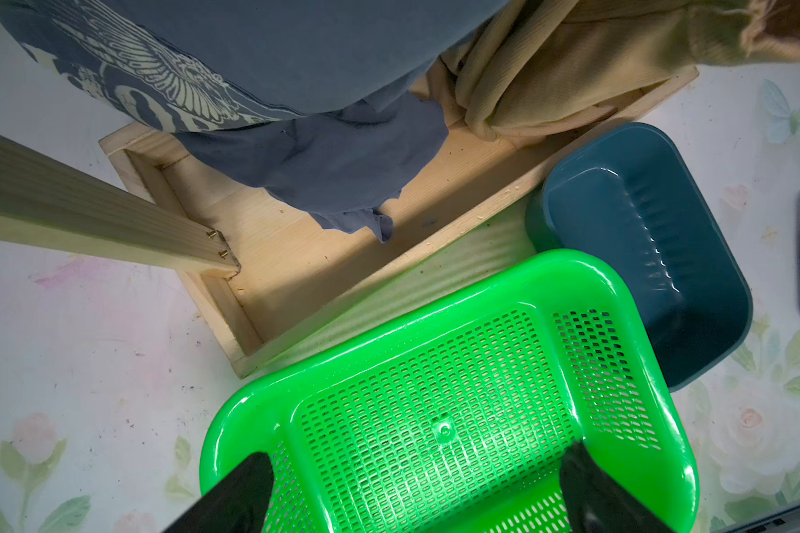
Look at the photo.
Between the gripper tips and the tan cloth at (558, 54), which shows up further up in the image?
the tan cloth at (558, 54)
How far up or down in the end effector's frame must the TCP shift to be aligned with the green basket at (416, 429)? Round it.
8 in down
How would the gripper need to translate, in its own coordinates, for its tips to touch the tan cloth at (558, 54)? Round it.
4 in right, then 5 in up, then 9 in forward
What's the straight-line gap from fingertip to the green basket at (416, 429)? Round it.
10 in
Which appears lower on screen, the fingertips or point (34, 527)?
point (34, 527)
